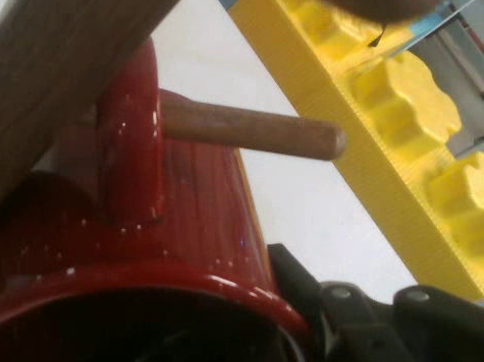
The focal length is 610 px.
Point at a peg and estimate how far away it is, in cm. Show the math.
Position in the image: (259, 130)
Edges: (163, 116), (345, 144)
Apparent span = √((345 - 163)² + (144 - 116)²) = 184 px
Actual span ≈ 4.2 cm
Depth = focal length · actual span / apparent span = 610 · 4.2 / 184 = 13.9 cm
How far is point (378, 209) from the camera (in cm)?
74.6
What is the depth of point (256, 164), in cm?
40.5
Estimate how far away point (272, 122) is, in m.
0.14
